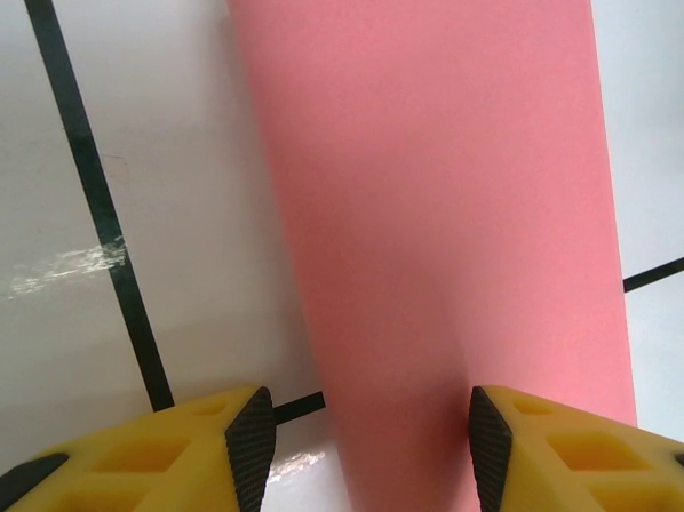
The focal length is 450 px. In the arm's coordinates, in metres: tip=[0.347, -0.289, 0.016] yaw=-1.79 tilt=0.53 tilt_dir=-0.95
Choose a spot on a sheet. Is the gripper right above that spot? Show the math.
Sheet: pixel (446, 214)
Going straight down, the gripper lands at: (370, 404)
Error right in the image ≈ 0.015 m
Error up in the image ≈ 0.040 m
Image right, in the arm's axes = (cos(yaw), sin(yaw)) = (cos(-1.79), sin(-1.79)) = (-0.217, -0.976)
Image up, in the arm's axes = (-sin(yaw), cos(yaw)) = (0.976, -0.217)
Move = error right · image right + error up · image up = 0.015 · (-0.217, -0.976) + 0.040 · (0.976, -0.217) = (0.036, -0.023) m
Goal = tip + move = (0.347, -0.289) + (0.036, -0.023) = (0.383, -0.312) m
Length of the move = √(0.036² + (-0.023)²) = 0.043 m
Lined up (within 0.02 m)? 0.043 ≥ 0.02, so no
